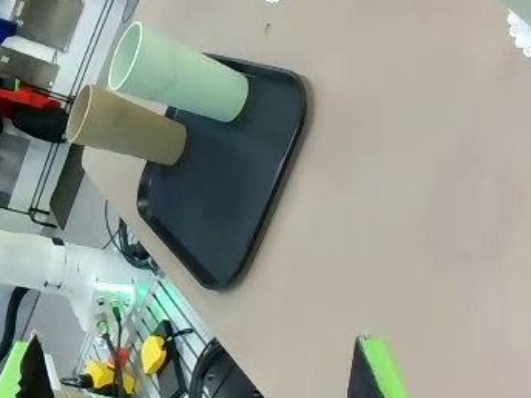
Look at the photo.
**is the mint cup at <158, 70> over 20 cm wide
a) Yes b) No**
b) No

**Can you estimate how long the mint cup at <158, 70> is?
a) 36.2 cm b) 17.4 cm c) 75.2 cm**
b) 17.4 cm

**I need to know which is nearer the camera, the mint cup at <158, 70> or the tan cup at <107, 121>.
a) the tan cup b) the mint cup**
b) the mint cup

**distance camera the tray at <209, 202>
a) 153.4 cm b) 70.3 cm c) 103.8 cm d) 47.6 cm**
b) 70.3 cm

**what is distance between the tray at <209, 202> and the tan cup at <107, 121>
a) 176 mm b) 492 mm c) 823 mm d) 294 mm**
a) 176 mm

